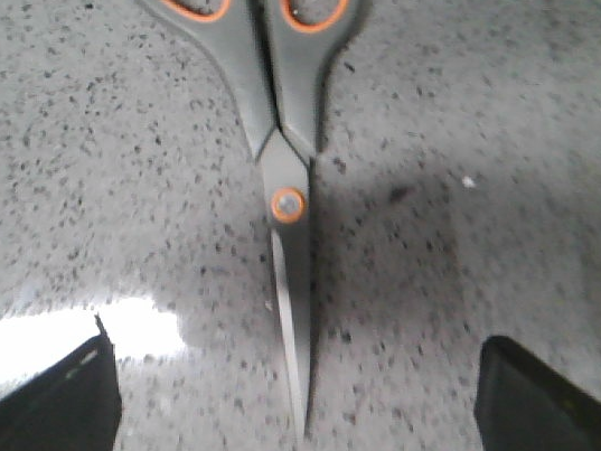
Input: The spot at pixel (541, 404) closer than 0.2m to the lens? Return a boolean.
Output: True
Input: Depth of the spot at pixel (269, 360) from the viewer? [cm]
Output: I'd say 19.1cm.
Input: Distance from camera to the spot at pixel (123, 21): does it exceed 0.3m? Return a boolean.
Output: False
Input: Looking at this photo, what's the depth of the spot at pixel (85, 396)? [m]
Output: Depth: 0.093m.
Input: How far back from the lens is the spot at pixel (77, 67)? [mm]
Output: Estimated at 186mm.
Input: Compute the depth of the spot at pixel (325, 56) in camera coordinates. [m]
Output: Somewhere near 0.180m.
